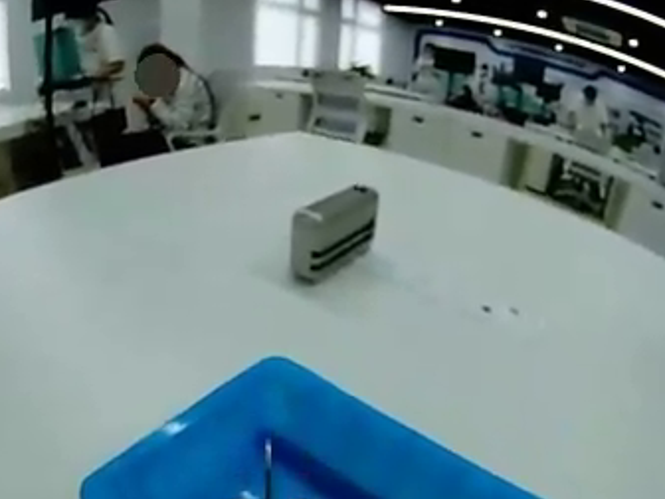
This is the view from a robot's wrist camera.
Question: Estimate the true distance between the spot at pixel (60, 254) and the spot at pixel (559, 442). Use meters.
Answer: It comes to 0.490 meters.

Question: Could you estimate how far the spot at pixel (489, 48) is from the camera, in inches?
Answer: It's about 202.6 inches away.

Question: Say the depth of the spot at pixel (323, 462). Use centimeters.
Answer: Around 19.6 centimeters.

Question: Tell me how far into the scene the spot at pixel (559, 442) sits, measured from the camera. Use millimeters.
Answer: Approximately 237 millimeters.

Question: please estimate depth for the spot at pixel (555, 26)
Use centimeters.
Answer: It's roughly 450.0 centimeters from the lens.

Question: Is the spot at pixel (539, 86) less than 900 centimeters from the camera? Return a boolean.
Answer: True

